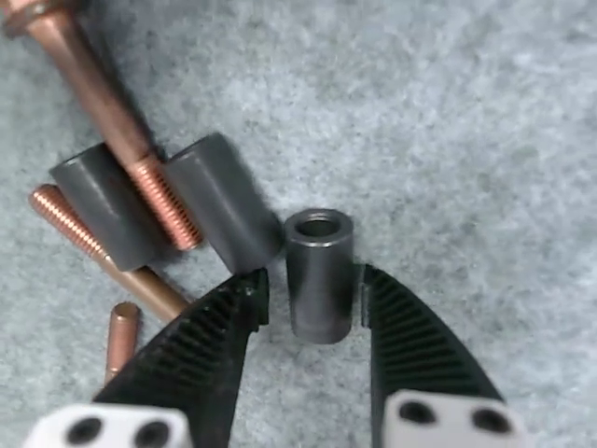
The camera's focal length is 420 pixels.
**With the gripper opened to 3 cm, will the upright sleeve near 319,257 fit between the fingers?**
Yes.

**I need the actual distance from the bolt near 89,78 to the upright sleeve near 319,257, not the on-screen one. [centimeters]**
~7.2 cm.

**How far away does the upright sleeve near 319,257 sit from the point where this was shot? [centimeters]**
~11.1 cm.

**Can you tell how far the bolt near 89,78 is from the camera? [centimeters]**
~10.3 cm.

